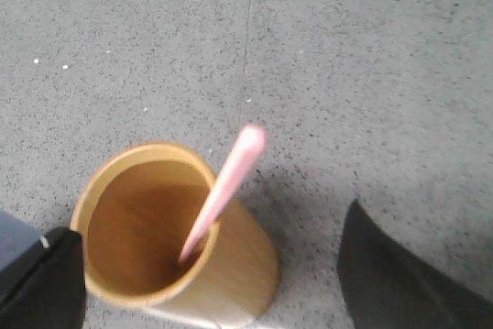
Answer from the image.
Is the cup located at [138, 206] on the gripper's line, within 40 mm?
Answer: No
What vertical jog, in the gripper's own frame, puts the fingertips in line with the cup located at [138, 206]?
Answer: Down by 66 mm
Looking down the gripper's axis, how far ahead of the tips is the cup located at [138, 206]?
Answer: About 139 mm
